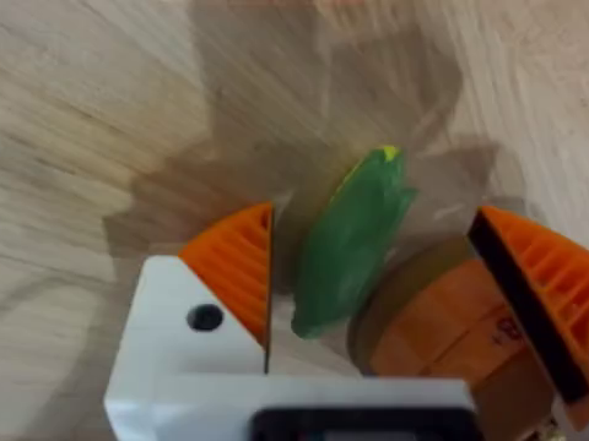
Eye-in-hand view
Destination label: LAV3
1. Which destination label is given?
The destination label is LAV3.
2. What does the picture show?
A close view from a gripper shows its fingers around a green object on a wooden surface, with a round orange-brown object beside it.
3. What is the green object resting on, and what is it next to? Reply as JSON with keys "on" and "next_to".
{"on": "wooden surface", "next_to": "round orange-brown object"}
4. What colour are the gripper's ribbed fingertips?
The ribbed fingertips are orange.
5. Which is nearest the camera out of the vegetable at (351, 245) and the point at (214, 28)?
The point at (214, 28)
